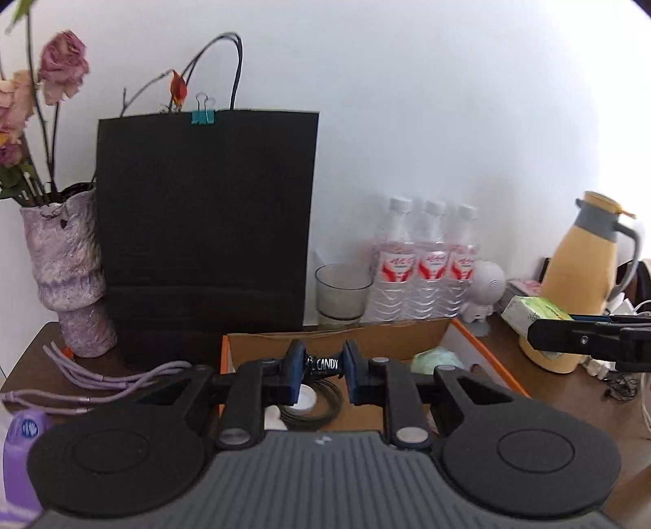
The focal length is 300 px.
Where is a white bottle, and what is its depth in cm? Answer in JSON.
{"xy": [394, 256], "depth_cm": 42.7}
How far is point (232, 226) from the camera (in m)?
0.310
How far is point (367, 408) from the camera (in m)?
0.350
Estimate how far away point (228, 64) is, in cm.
31.7
